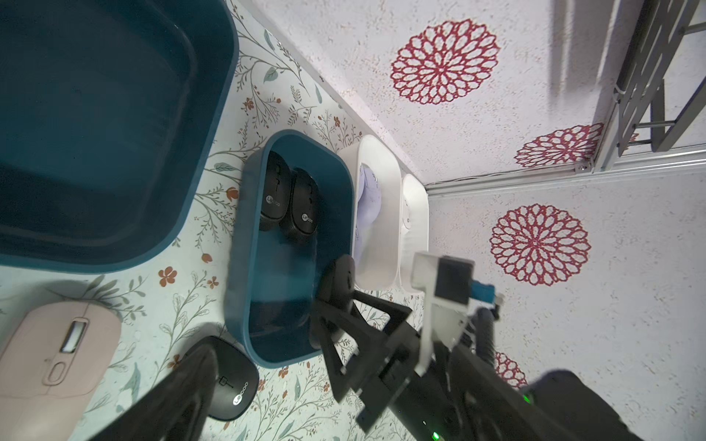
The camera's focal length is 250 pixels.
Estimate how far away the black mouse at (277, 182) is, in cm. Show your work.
Physical size ≈ 9.0 cm
Opposite edges: (272, 227), (281, 156)
Size in the image = √((281 - 272)² + (227 - 156)²) = 72 px
Distance from the camera = focal length · physical size / size in the image = 250 · 9.0 / 72 = 31.2 cm
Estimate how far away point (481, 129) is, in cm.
56.6
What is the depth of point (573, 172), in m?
0.65
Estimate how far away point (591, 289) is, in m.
0.60
